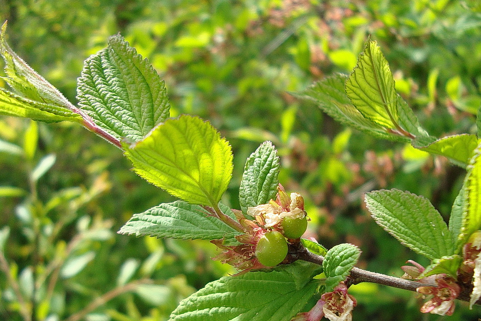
Distance from camera: which is greater, the small round fruit near 271,249 or the thin twig near 7,272?
A. the thin twig
B. the small round fruit

A. the thin twig

